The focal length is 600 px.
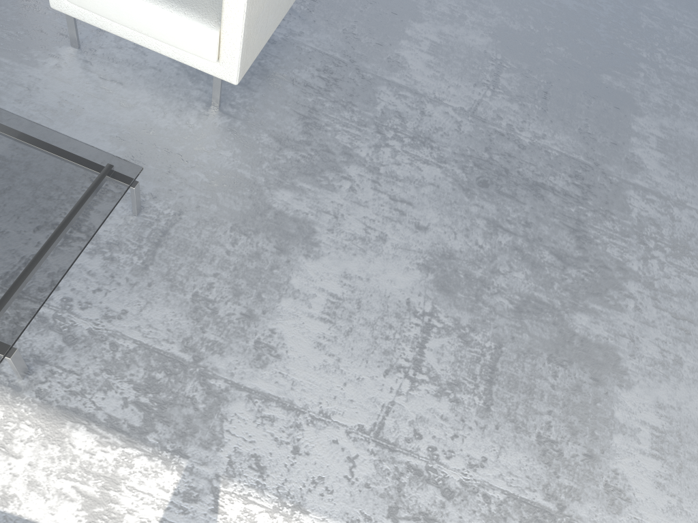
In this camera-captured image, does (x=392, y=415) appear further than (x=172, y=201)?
No

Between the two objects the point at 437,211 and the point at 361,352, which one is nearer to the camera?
the point at 361,352

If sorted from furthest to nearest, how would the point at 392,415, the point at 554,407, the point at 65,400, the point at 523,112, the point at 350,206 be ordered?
1. the point at 523,112
2. the point at 350,206
3. the point at 554,407
4. the point at 392,415
5. the point at 65,400

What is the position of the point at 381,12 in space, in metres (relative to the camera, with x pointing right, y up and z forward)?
(0.16, 1.22, 2.96)

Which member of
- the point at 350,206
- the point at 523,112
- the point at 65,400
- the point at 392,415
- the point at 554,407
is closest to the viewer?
the point at 65,400

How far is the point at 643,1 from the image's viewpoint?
3.64 m

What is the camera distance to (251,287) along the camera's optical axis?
200 cm

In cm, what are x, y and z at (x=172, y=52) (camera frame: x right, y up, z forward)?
(-64, 77, 221)

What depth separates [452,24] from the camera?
3050 millimetres

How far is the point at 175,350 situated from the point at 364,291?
658mm

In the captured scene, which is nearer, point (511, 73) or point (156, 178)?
point (156, 178)

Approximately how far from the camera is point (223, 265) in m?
2.02

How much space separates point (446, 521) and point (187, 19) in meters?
1.82

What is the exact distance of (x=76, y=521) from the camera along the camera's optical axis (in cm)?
153

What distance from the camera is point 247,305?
1961 millimetres

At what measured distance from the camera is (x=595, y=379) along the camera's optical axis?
2129 mm

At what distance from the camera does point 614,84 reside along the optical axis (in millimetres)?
3112

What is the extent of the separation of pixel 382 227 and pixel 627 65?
6.27 ft

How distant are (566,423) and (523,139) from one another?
4.25 feet

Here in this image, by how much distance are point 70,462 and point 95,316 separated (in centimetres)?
43

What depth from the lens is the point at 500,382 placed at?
2033 millimetres

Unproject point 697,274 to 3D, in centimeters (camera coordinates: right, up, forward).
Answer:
(146, -6, 252)

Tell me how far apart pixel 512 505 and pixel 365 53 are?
1.98 meters
